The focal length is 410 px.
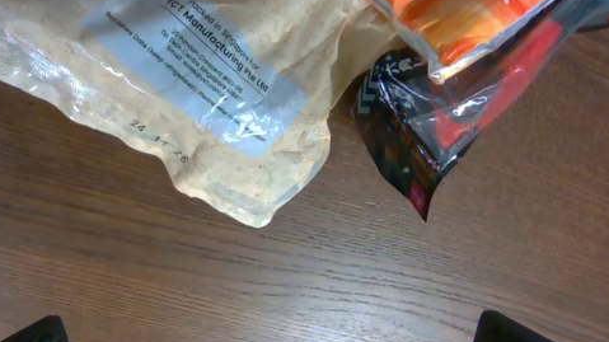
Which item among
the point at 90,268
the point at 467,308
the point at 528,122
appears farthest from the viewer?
the point at 467,308

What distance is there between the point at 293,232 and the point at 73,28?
0.423 ft

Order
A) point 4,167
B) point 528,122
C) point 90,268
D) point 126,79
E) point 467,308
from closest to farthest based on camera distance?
point 126,79 → point 4,167 → point 90,268 → point 528,122 → point 467,308

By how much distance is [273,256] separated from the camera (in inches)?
8.18

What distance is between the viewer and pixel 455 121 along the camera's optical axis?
18.3 cm

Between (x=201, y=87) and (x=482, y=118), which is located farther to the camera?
(x=482, y=118)

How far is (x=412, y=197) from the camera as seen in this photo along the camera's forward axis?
0.653 ft

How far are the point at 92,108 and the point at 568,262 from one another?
272 mm

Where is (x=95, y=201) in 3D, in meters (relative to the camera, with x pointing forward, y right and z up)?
(0.178, -0.094, -0.014)

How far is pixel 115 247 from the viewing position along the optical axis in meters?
0.186

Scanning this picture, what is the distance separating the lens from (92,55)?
13.0cm

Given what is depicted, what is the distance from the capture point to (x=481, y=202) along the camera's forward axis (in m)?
0.228

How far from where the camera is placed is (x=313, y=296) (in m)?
0.220

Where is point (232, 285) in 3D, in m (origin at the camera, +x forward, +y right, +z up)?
(0.207, -0.037, -0.059)

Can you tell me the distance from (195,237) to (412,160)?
4.24 inches

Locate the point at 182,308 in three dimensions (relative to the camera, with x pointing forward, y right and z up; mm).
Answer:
(204, -62, -70)

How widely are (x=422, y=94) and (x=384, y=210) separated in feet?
0.219

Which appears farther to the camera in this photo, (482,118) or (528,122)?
(528,122)

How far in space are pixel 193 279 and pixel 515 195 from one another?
178 mm

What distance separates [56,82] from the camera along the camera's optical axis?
0.137 metres

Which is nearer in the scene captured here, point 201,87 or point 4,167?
point 201,87

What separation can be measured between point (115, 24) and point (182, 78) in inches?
1.03

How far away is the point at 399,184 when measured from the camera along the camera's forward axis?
193 millimetres
